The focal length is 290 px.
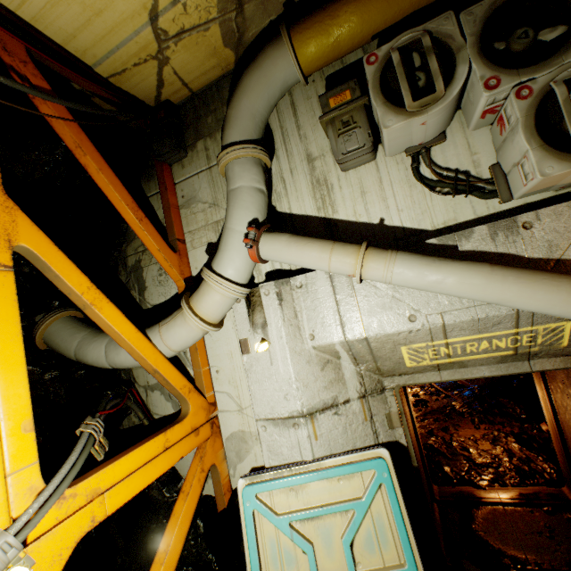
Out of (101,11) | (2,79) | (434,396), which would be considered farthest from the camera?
(434,396)

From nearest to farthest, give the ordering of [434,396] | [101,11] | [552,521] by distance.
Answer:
[101,11]
[552,521]
[434,396]

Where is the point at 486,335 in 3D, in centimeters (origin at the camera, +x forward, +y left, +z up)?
(283, -199, -49)

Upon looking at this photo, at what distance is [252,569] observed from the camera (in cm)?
267

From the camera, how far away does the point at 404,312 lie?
2945mm

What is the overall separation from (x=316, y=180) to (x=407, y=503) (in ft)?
13.3

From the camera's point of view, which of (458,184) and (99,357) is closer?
(458,184)

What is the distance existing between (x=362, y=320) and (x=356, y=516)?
73.4 inches

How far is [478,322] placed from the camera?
8.99 ft

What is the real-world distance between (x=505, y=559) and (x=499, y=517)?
2.35ft

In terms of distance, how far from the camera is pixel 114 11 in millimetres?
3033

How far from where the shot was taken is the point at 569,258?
245 cm

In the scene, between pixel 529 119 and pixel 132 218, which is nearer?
pixel 529 119

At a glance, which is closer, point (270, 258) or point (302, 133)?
point (270, 258)

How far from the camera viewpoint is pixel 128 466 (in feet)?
9.20

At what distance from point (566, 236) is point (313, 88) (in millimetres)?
3168

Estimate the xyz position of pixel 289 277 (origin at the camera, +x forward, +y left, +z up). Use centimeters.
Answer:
(375, -5, 11)

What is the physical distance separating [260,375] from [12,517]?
87.5 inches

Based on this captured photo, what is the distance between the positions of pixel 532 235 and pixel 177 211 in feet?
14.2

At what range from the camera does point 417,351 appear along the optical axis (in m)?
3.13

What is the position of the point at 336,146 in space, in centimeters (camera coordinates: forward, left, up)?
(314, -56, 152)

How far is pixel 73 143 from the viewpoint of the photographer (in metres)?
3.16

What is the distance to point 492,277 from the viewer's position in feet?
7.79
